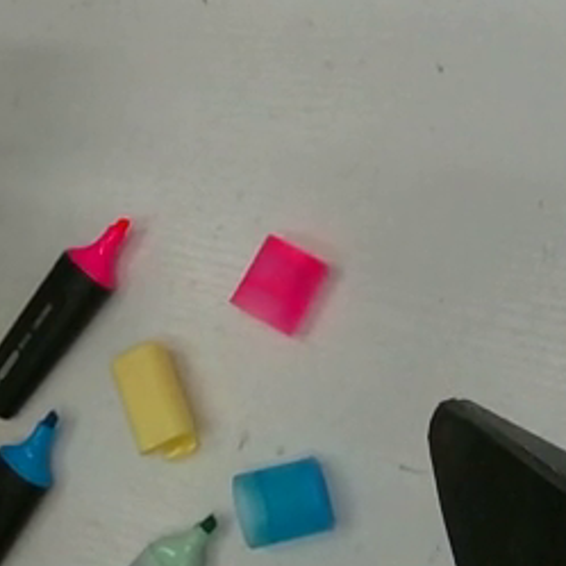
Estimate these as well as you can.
Seen from the camera, the blue cap at <283, 501> lies at a depth of 312 millimeters.
Width-wise, the blue cap at <283, 501> comes in at 33 millimeters.
